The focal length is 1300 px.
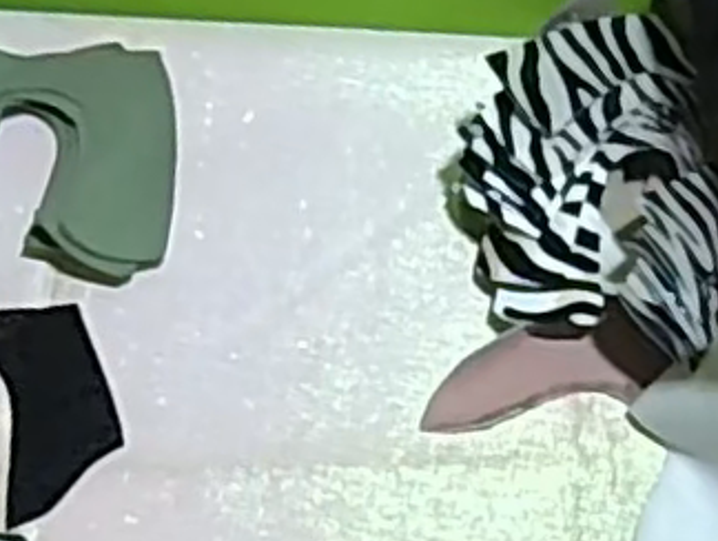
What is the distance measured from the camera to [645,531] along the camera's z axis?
0.591 m

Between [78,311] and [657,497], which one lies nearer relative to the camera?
[657,497]

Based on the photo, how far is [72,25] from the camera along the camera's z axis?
75.6cm

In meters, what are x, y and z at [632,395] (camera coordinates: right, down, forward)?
(0.134, 0.061, 0.628)

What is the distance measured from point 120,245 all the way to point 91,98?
0.092 metres

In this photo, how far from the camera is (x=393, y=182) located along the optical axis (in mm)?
703

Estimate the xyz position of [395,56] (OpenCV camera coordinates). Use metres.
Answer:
(0.022, -0.124, 0.755)

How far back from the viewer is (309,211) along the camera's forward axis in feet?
2.290

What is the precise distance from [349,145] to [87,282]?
0.162 metres

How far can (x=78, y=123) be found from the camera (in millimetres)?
705

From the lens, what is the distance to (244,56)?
0.761 m

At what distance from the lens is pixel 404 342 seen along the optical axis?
651 millimetres

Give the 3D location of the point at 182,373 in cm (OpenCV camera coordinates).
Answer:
(-8.7, 5.1, 64.8)

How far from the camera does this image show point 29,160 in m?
0.704

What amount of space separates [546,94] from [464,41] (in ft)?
0.397

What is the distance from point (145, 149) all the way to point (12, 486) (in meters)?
0.187

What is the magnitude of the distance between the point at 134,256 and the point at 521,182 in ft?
0.658

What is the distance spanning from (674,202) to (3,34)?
38.2cm

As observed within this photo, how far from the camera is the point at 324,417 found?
63.5cm
